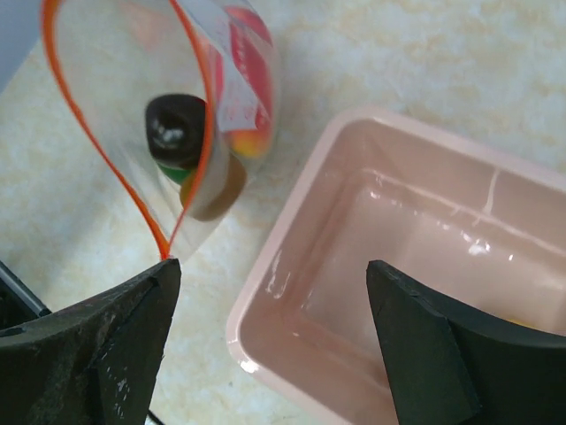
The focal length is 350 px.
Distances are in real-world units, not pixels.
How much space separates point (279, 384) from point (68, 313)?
182mm

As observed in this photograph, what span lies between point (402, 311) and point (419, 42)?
40.2cm

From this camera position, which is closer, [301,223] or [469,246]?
[301,223]

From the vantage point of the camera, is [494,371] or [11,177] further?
[11,177]

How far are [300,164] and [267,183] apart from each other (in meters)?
0.04

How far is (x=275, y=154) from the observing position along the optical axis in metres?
0.42

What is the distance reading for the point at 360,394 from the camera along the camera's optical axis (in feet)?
0.96

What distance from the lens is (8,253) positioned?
19.06 inches

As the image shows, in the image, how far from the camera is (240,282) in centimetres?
40.5

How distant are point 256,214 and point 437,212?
20.2 centimetres

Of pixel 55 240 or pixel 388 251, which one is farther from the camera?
pixel 55 240

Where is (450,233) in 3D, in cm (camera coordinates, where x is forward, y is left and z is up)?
(36.4, -17.7, -1.9)

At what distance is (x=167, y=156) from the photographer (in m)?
0.28

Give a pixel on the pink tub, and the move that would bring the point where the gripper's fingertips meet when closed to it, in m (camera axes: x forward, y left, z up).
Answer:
(292,212), offset (0.106, -0.011, 0.022)

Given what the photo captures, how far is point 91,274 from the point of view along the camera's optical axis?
1.473ft

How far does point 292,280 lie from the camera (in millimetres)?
364

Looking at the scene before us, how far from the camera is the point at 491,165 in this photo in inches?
9.15

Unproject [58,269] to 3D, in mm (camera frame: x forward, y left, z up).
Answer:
(461, 301, -73)
